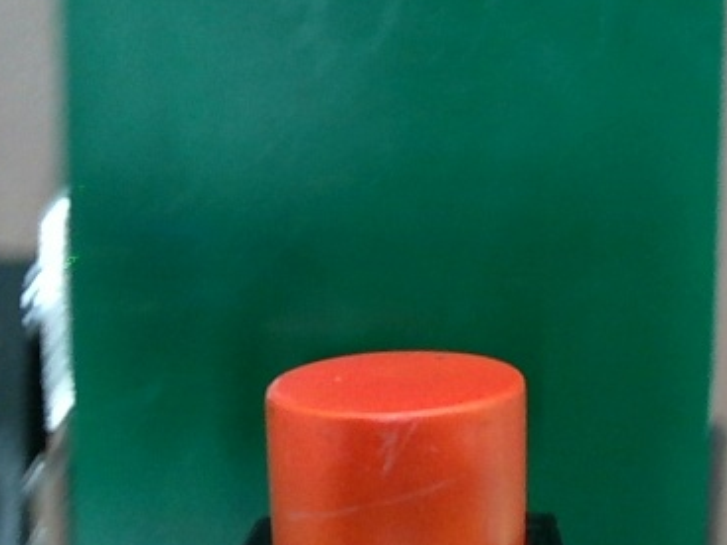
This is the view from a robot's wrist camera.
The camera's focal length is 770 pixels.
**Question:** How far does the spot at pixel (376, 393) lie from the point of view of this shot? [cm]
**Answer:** Around 13.0 cm.

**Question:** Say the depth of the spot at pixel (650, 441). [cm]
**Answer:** It's 17.9 cm away.

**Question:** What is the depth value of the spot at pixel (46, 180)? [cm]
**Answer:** It's roughly 23.2 cm from the lens.

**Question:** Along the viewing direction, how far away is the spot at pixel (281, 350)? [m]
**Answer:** Roughly 0.171 m.

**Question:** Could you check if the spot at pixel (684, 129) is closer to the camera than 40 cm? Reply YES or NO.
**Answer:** YES

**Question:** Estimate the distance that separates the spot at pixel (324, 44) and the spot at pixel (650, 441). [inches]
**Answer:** Straight line: 4.7 in.

